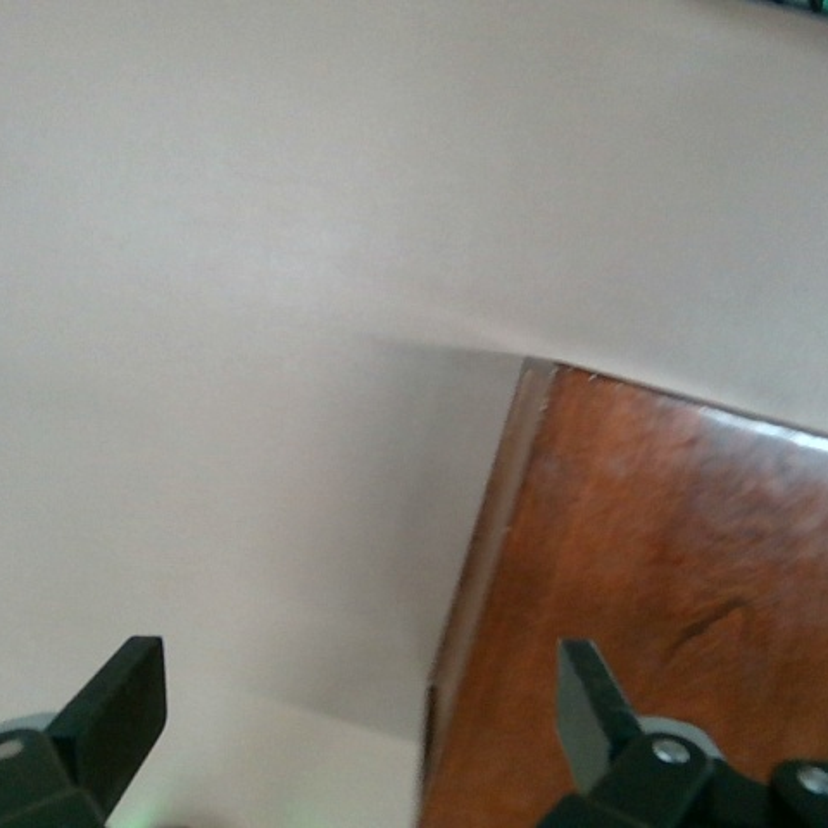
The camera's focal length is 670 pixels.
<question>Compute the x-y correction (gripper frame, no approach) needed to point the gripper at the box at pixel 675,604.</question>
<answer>right: 18.5 cm / down: 7.8 cm</answer>
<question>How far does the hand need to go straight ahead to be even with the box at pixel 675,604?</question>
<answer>25.8 cm</answer>
